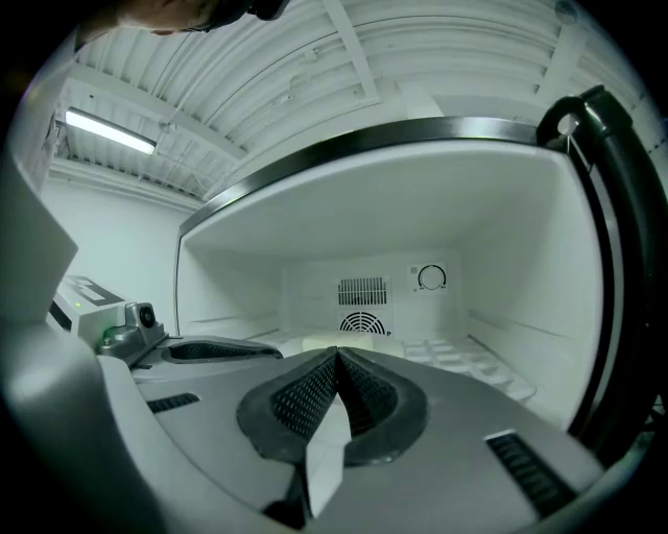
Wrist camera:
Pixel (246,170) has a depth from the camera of 2.44 metres.
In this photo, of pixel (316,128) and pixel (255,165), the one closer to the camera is pixel (316,128).
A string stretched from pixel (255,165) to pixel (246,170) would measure 0.24 metres.
